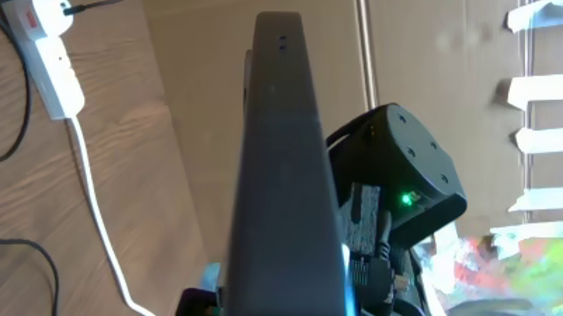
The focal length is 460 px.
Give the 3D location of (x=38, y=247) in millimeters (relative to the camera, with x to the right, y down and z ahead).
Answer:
(-279, 103, 504)

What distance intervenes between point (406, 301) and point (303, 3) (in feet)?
2.462

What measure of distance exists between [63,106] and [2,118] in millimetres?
93

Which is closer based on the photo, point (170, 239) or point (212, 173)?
point (170, 239)

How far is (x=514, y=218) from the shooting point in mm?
1028

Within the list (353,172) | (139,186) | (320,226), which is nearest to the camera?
(320,226)

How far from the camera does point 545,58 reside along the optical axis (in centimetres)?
91.6

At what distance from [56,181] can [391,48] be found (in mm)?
670

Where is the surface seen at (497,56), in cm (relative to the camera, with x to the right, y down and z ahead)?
(42.0, -19.6, 92.2)

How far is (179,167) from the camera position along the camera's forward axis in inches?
39.65

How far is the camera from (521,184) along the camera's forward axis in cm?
100.1

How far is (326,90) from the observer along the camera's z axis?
96.7 centimetres

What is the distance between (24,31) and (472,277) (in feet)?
3.378

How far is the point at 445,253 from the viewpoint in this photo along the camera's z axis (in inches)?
42.05

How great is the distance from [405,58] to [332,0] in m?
0.185

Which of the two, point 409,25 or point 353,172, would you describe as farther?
point 409,25

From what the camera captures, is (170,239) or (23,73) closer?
(23,73)

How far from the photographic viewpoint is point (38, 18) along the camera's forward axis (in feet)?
1.656

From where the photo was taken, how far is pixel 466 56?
0.926 m

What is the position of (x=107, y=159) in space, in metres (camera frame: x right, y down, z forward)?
(-0.272, 0.002, 0.699)

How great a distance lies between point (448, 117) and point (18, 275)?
0.826 metres

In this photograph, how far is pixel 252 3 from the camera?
92.7 cm

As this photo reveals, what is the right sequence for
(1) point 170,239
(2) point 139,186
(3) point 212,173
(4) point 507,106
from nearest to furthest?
1. (2) point 139,186
2. (1) point 170,239
3. (4) point 507,106
4. (3) point 212,173
